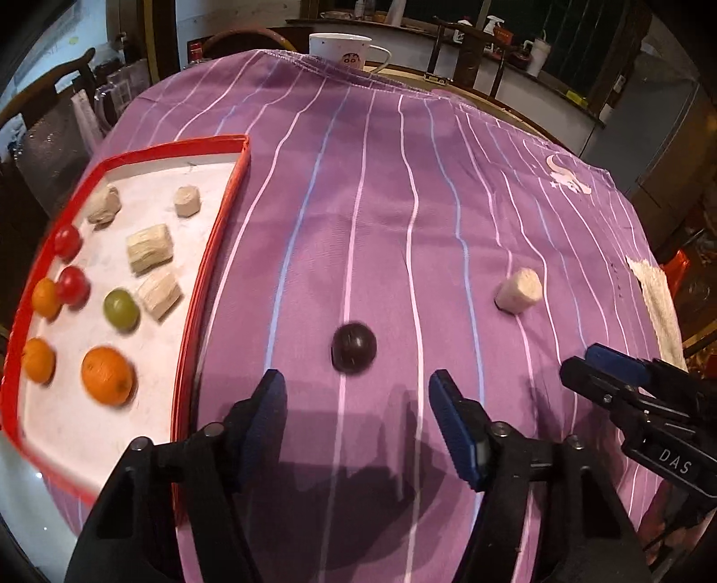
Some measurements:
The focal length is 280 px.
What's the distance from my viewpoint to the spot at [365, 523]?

It's 11.0 centimetres away.

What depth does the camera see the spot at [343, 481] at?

12.0 centimetres.

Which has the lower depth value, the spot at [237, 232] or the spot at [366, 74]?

The spot at [237, 232], I think.

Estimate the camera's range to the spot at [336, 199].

Its depth is about 20.4 centimetres.

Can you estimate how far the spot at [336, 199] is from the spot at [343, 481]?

Somewhere around 19.2 centimetres.

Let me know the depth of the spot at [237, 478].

Roughly 6.1 centimetres.

